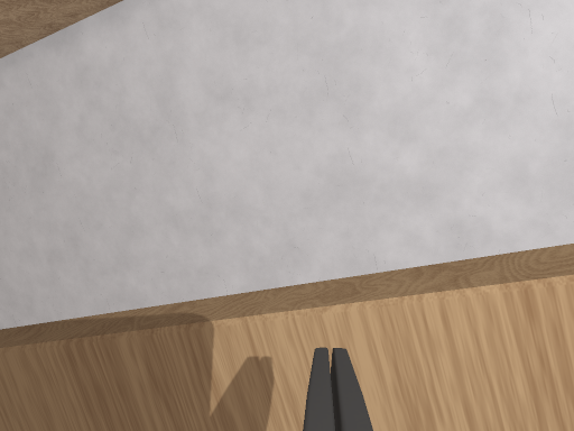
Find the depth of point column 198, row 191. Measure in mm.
940
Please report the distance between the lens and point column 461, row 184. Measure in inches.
30.4
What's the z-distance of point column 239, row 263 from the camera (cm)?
94.8
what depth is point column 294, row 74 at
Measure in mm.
821
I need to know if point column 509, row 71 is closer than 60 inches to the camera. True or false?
true
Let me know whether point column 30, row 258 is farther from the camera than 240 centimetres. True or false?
false
